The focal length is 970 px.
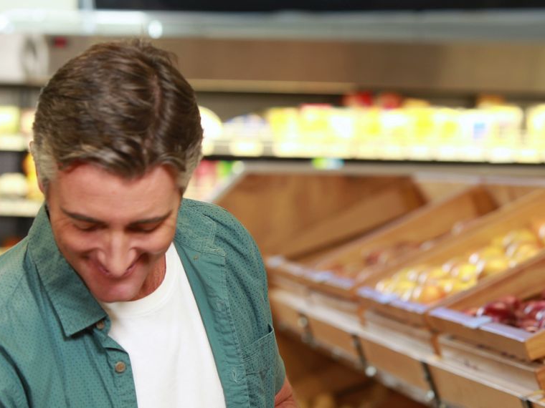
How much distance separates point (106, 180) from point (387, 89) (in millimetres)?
5713

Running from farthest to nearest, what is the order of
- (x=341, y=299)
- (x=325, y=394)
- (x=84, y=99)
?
(x=325, y=394) > (x=341, y=299) > (x=84, y=99)

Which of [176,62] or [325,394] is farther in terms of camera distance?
[325,394]

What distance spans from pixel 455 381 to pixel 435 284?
0.62m

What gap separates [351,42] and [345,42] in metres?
0.05

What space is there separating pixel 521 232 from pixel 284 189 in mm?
1536

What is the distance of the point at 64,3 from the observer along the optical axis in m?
7.25

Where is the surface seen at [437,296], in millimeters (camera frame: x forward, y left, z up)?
(2989, -514, -289)

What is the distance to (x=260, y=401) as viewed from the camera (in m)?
1.51

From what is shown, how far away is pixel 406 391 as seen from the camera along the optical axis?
2876 mm

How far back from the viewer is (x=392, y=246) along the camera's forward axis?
3959 millimetres

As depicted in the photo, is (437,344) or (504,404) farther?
(437,344)

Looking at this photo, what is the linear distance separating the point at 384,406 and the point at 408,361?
4.83 feet

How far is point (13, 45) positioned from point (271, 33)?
176 centimetres

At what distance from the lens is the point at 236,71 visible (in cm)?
647

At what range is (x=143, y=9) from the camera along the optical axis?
6978 mm

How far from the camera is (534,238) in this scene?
320 cm

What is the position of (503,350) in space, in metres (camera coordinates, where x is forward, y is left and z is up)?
(2.27, -0.55, -0.35)

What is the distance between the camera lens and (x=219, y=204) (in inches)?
176

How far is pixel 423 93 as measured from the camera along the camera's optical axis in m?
6.90

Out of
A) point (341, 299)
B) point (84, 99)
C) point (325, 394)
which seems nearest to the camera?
point (84, 99)

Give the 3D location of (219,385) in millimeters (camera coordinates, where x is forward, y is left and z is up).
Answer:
(1438, 78, -270)

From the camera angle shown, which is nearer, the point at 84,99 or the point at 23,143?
the point at 84,99
